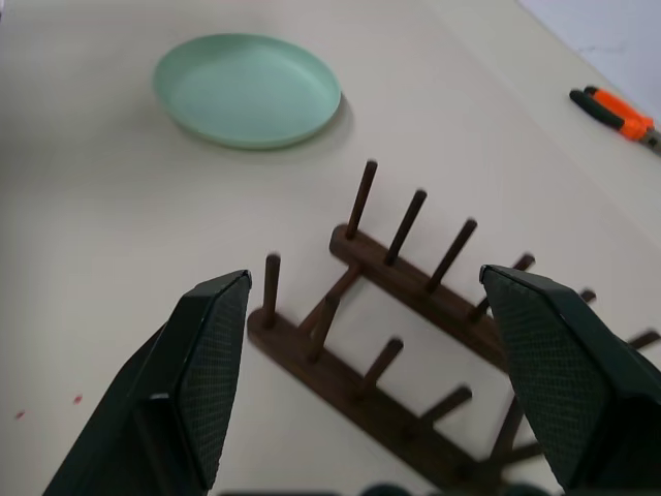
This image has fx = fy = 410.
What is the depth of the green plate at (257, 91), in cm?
41.2
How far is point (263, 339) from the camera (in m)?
0.268
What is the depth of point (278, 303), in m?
0.297
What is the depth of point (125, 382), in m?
0.064
